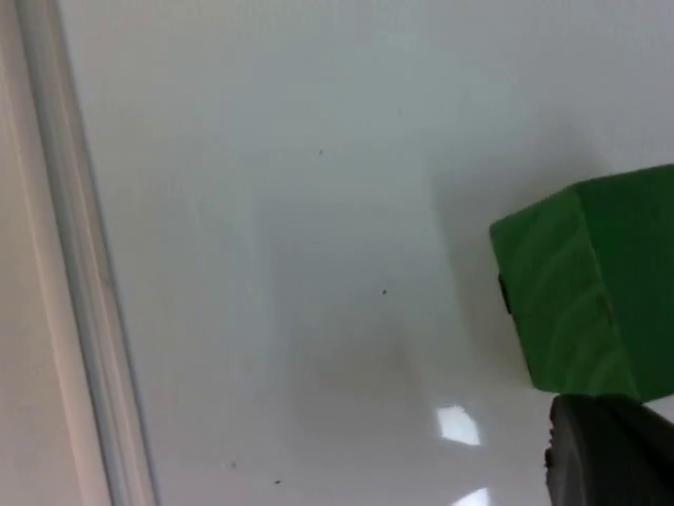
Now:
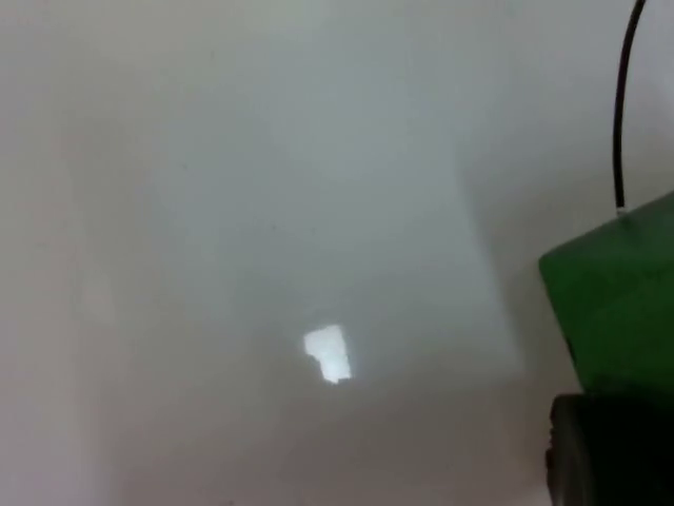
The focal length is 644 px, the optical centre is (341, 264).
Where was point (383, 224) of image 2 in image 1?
out of view
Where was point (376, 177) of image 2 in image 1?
out of view
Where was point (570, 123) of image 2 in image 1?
out of view
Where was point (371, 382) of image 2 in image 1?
out of view
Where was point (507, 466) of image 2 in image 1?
out of view
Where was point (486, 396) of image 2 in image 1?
out of view
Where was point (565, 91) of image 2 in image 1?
out of view
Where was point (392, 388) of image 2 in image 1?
out of view
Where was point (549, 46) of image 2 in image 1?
out of view
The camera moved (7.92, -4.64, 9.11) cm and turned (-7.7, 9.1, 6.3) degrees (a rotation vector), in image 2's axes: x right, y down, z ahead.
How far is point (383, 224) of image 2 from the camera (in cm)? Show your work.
Same point in image 1: out of view, so can't triangulate
Depth by eye ≈ 12.8 cm
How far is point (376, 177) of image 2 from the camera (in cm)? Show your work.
Same point in image 1: out of view, so can't triangulate
Depth by eye ≈ 12.9 cm
